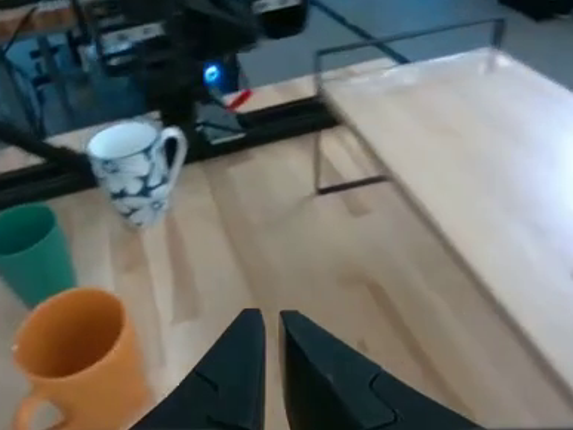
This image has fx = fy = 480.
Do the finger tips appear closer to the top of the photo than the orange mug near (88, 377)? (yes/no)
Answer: Yes.
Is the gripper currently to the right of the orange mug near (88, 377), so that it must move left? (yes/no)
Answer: Yes.
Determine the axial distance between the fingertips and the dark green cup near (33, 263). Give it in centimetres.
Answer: Approximately 31.3 cm.
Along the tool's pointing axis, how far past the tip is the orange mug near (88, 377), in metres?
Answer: Approximately 0.184 m.
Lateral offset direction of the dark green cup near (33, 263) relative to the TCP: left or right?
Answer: Left.
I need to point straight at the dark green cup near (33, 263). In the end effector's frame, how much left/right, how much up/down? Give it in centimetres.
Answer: 19.8 cm to the left, 11.5 cm down.
